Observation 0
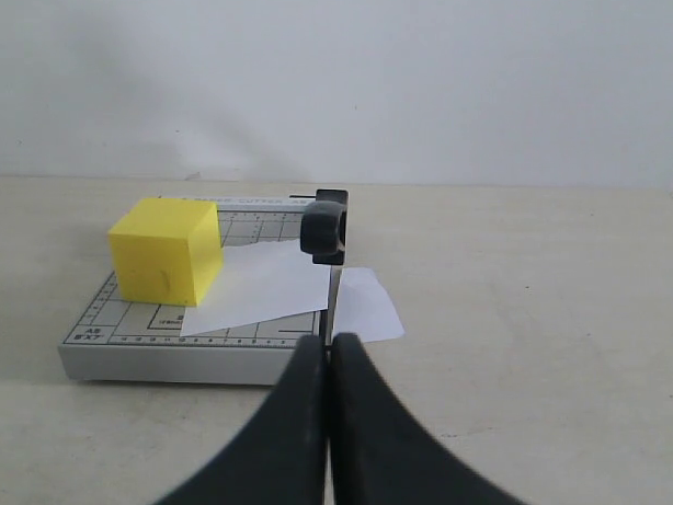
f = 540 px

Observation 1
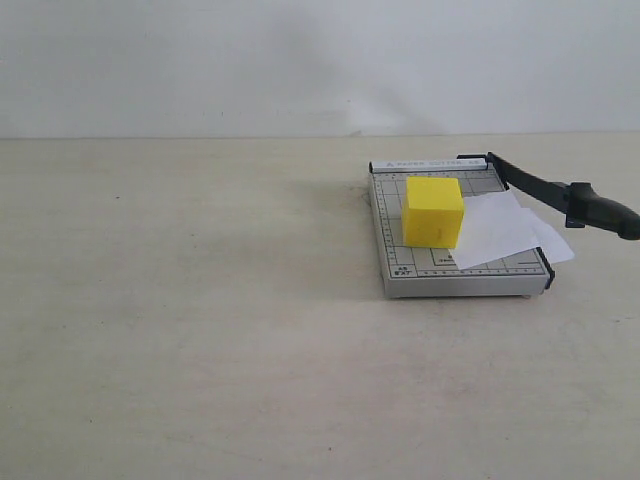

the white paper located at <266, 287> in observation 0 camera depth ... 43cm
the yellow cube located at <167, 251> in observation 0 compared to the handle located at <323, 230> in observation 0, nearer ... the handle
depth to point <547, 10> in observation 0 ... 57cm
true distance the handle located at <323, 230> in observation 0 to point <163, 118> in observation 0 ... 49cm
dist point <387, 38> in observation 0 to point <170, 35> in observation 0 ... 25cm
